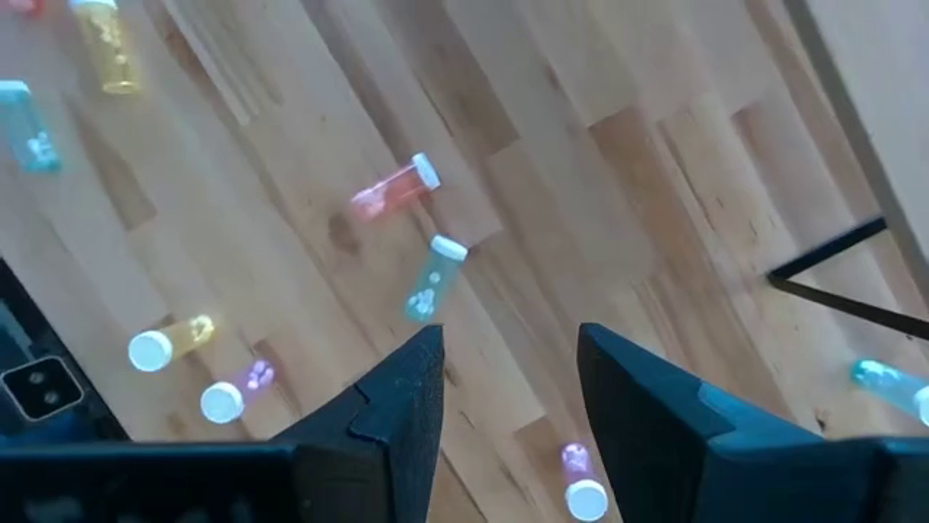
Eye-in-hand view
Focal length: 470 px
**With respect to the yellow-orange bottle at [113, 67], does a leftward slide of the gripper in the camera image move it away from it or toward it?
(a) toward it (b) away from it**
a

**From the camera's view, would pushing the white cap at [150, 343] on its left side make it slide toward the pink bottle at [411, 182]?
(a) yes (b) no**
a

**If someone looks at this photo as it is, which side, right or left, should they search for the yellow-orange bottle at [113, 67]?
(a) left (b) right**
a

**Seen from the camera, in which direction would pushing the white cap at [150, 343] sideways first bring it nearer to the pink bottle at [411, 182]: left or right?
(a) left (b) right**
b

